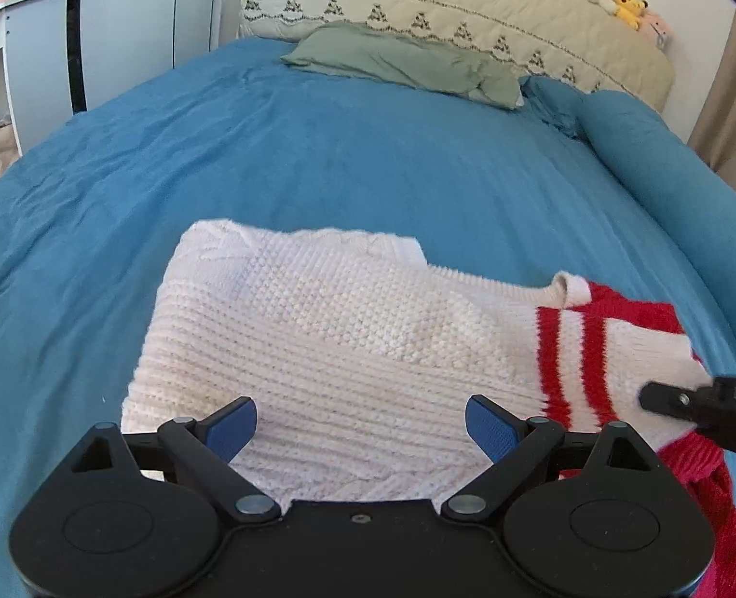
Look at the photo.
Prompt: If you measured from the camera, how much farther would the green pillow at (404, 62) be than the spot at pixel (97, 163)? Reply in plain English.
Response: The distance from the camera to the green pillow at (404, 62) exceeds that to the spot at pixel (97, 163) by 482 millimeters.

